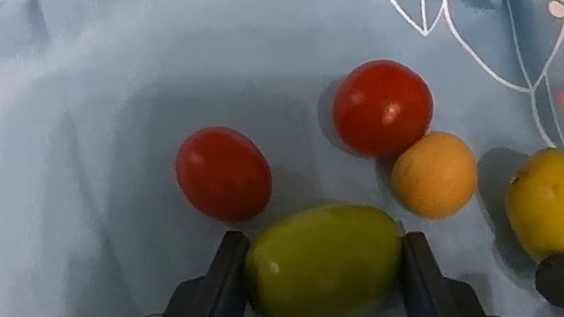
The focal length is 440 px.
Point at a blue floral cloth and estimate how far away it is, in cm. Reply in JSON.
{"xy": [100, 3], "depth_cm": 15.3}
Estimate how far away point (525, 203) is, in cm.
11.5
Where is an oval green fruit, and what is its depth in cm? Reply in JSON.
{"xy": [321, 268], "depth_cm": 9.8}
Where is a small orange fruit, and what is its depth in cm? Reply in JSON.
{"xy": [433, 172], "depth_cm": 12.3}
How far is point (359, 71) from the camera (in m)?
0.14
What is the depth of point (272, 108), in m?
0.15
